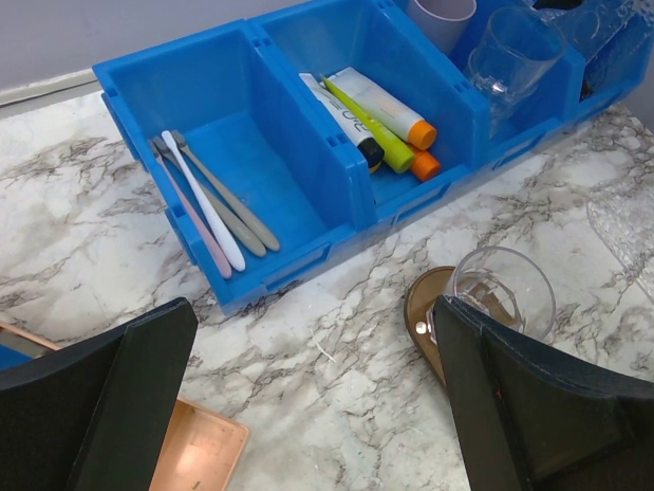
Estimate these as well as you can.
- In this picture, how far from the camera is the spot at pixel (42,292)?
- ~390 mm.
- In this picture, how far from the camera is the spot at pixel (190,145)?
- ~474 mm.
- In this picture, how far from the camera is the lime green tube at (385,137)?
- ~462 mm.
